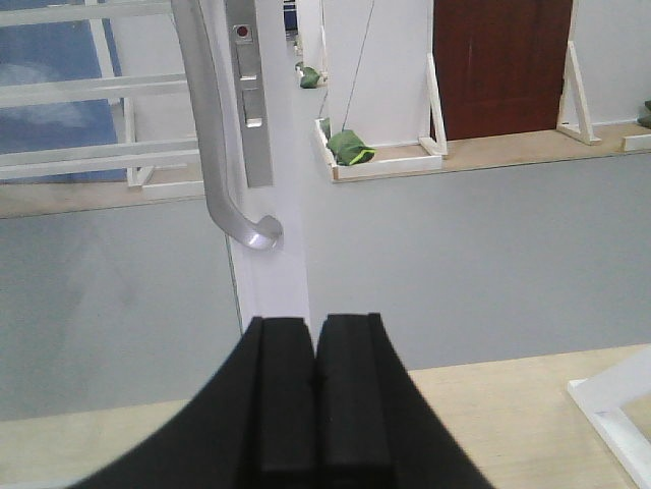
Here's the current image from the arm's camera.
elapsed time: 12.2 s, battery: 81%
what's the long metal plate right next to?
the curved metal handle
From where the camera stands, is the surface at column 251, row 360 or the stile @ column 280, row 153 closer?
The surface at column 251, row 360
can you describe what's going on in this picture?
a dark gripper points toward a glass door with a curved metal handle, with white wooden supports and a dark red-brown panel beyond it.
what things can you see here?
a curved metal handle, a door with glass panes, a dark gripper, white wooden supports, green bundles and a dark red-brown panel.
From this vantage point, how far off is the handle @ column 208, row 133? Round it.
0.4 metres
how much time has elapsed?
12.2 s
